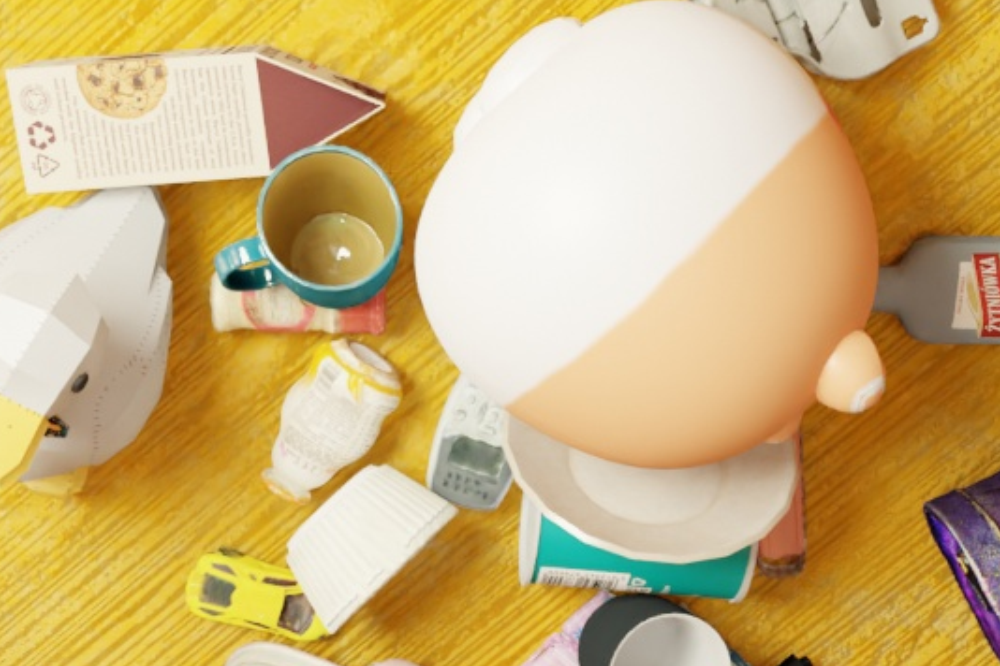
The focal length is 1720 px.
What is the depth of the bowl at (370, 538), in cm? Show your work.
Opposite edges: (317, 622), (441, 498)
True size across the view ≈ 11.4 cm
Size in the image = sqrt((441 - 317)^2 + (622 - 498)^2) = 175 px
Distance from the camera = focal length * true size / size in the image = 1720 * 11.4 / 175 = 112.0 cm
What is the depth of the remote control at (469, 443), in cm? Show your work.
Opposite edges: (463, 377), (463, 507)
True size across the view ≈ 8.7 cm
Size in the image = 507 - 377 = 130 px
Distance from the camera = focal length * true size / size in the image = 1720 * 8.7 / 130 = 115.1 cm
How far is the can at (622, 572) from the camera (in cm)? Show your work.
Opposite edges: (518, 538), (755, 562)
True size across the view ≈ 15.7 cm
Size in the image = sqrt((755 - 518)^2 + (562 - 538)^2) = 238 px
Distance from the camera = focal length * true size / size in the image = 1720 * 15.7 / 238 = 113.5 cm
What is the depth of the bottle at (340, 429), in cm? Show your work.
Opposite edges: (374, 350), (281, 495)
True size across the view ≈ 11.2 cm
Size in the image = sqrt((374 - 281)^2 + (495 - 350)^2) = 172 px
Distance from the camera = focal length * true size / size in the image = 1720 * 11.2 / 172 = 112.0 cm
